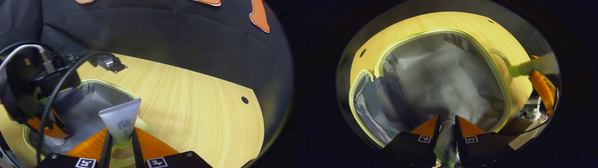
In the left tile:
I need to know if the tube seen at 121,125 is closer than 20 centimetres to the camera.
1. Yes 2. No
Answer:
1
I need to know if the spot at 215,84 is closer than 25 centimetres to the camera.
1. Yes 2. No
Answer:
2
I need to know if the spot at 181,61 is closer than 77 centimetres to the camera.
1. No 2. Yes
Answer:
2
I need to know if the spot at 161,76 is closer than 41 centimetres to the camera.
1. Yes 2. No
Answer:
2
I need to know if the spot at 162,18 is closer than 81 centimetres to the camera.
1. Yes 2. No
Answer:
1
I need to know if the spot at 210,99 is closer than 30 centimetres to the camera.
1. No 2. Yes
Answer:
1
